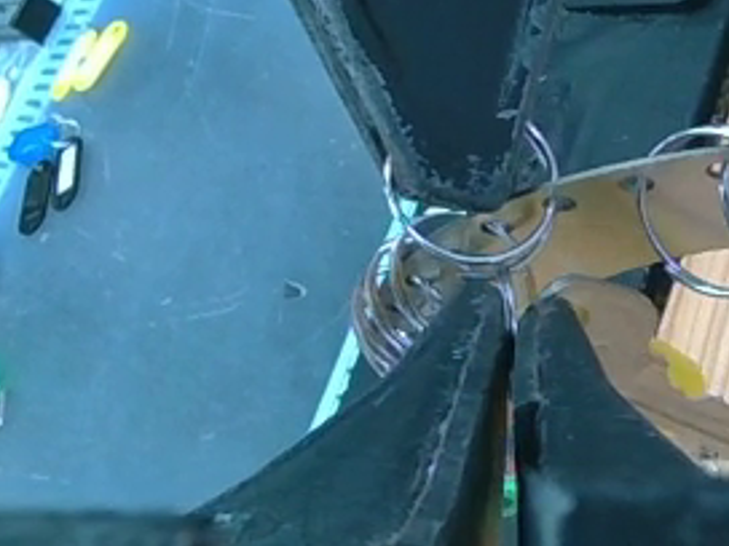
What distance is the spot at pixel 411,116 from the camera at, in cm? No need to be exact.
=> 14 centimeters
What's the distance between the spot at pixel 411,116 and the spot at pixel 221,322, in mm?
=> 403 millimeters
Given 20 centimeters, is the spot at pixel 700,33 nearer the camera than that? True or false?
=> false
